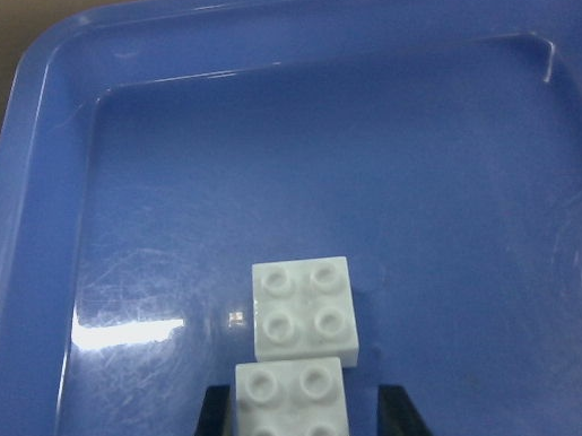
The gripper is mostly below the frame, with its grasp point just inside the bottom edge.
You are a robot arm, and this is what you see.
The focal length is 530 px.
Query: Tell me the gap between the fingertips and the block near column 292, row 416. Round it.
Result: 0.01 m.
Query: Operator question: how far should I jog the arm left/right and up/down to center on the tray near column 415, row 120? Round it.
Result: Right 0.05 m, up 0.10 m.
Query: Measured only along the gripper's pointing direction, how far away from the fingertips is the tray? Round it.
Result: 0.08 m.
